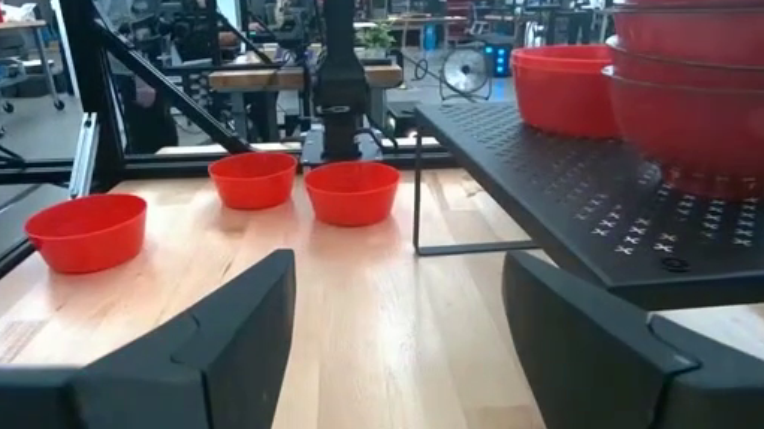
Operator: Suppose the plain red mini bowl at pixel (68, 239) gets bumped rightward in the photo. Does that move it toward the centre?
Robot: Yes.
Operator: If this picture were projected onto a translucent screen, which side would the plain glossy red bowl at pixel (263, 184) be on for someone watching from behind it: right or left?
Robot: Right.
